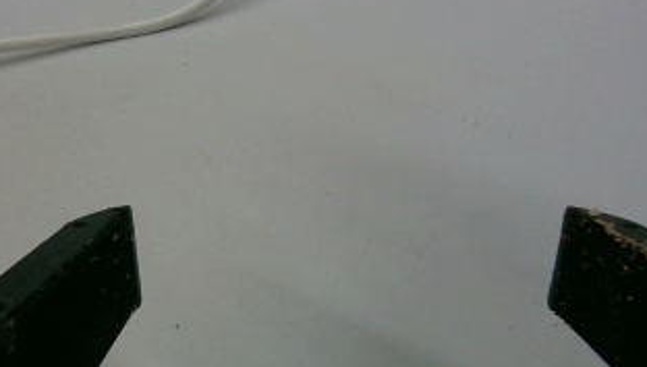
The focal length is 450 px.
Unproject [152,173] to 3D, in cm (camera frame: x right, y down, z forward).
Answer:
(-7.1, -0.4, 18.3)

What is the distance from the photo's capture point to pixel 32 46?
24.1cm

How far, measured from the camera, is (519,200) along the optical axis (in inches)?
6.73

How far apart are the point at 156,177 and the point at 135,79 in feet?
0.23

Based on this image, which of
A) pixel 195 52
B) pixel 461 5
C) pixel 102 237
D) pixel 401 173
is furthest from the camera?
pixel 461 5

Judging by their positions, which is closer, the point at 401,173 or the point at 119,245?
the point at 119,245

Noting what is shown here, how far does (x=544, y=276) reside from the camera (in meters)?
0.15

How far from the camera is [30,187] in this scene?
0.587 feet

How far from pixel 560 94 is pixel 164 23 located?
0.683 feet

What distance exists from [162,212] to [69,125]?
7.5 cm

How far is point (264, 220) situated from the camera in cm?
16.7

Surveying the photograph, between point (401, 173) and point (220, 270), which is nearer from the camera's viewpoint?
point (220, 270)

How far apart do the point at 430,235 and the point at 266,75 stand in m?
0.11

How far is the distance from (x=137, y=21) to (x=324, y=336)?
0.687ft

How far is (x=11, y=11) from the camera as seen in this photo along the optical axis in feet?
0.89

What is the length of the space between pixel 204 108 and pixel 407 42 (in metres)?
0.11

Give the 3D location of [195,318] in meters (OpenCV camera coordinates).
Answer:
(-0.041, 0.044, 0.143)

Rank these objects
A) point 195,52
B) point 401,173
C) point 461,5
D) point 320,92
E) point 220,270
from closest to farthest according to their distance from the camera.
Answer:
point 220,270, point 401,173, point 320,92, point 195,52, point 461,5

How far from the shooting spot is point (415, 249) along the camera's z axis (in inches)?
6.22

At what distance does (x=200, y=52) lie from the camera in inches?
9.27

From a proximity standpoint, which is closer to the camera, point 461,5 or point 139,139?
point 139,139

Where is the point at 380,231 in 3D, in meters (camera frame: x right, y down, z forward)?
(0.020, 0.017, 0.163)

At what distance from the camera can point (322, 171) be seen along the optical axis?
0.18 m
